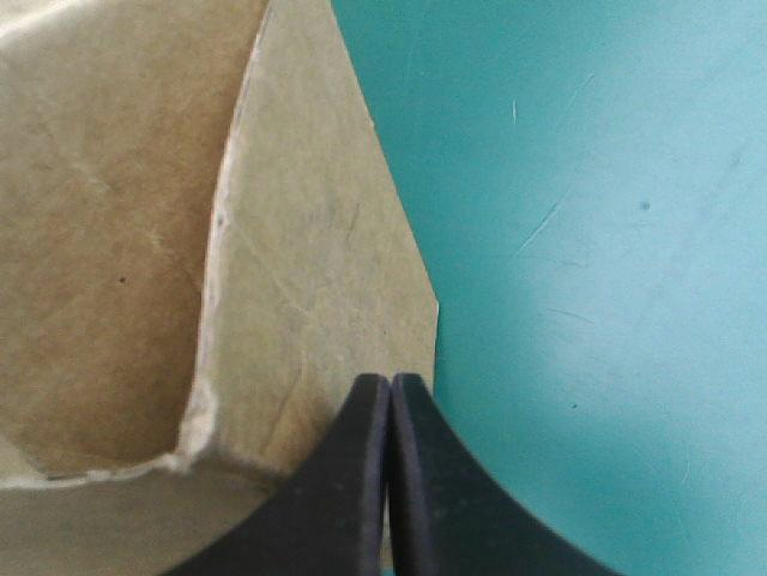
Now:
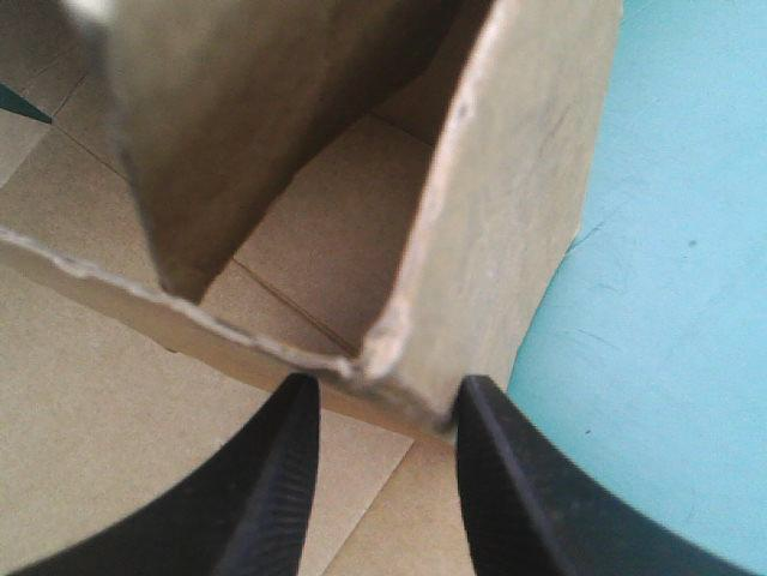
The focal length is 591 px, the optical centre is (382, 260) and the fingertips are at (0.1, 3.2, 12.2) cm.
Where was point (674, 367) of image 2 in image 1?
[646, 330]
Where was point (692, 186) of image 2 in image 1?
[637, 151]
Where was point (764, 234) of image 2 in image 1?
[716, 182]
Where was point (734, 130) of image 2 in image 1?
[667, 91]
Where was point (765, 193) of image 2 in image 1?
[711, 143]
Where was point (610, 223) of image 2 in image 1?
[565, 202]
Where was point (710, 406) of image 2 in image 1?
[692, 358]
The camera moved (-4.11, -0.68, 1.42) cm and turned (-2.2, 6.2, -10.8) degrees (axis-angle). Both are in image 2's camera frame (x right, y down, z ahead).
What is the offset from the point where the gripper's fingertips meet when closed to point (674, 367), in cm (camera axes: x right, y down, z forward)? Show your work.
Same point in image 1: (646, 330)
Lens distortion: small
Corrected for the turn = (646, 330) rotated by (2.2, -6.2, 10.8) degrees = (557, 345)
Parallax in x = 557 - 674 = -117 px
Pixels from centre = 557 - 382 = 175 px
Depth = (focal length * move right - pixels from centre * move ahead) / parallax = (591 * (-4.11) - 175 * 1.42) / (-117) = (-2429.01 - 248.5) / (-117) = -2677.51 / (-117) = 22.9 cm
Right of the camera = (x - centre x) * depth / focal length = (674 - 382) * 22.9 / 591 = 11.3 cm
Down from the camera = (y - centre y) * depth / focal length = (367 - 260) * 22.9 / 591 = 4.1 cm
Offset = (right, down, depth) - fingertips = (11.3, 4.1, 22.9) - (0.1, 3.2, 12.2) = (11.2, 0.9, 10.7) cm
Is that point where the fingertips would close? no
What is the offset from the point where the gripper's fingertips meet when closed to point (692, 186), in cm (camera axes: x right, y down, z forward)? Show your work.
Same point in image 1: (637, 151)
Lens distortion: small
Corrected for the turn = (637, 151) rotated by (2.2, -6.2, 10.8) degrees = (583, 175)
Parallax in x = 583 - 692 = -109 px
Pixels from centre = 583 - 382 = 201 px
Depth = (focal length * move right - pixels from centre * move ahead) / parallax = (591 * (-4.11) - 201 * 1.42) / (-109) = (-2429.01 - 285.42) / (-109) = -2714.43 / (-109) = 24.9 cm
Right of the camera = (x - centre x) * depth / focal length = (692 - 382) * 24.9 / 591 = 13.1 cm
Down from the camera = (y - centre y) * depth / focal length = (186 - 260) * 24.9 / 591 = -3.1 cm
Offset = (right, down, depth) - fingertips = (13.1, -3.1, 24.9) - (0.1, 3.2, 12.2) = (13.0, -6.3, 12.7) cm
Is that point where the fingertips would close? no
